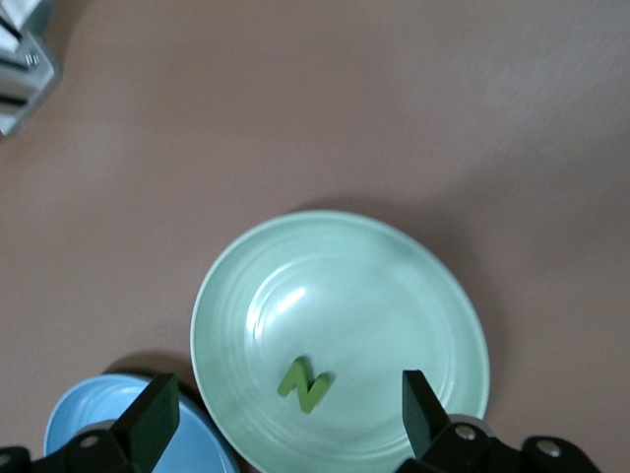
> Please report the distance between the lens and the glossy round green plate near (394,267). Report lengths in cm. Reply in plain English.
It's 24.3 centimetres away.
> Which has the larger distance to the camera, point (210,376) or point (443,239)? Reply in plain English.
It's point (210,376).
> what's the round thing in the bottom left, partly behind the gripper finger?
It's a blue plate or shallow bowl.
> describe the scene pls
Looking down at a plain brownish surface with a large pale green plate and a smaller blue round dish partly cut off at the bottom. A small letter-shaped piece lies on the larger plate. Black gripper fingers come in from the bottom edge, and part of a silver metal structure shows in the top left corner.
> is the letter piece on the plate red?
No, it's green.
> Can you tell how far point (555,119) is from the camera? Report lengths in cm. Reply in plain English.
Around 21.5 centimetres.
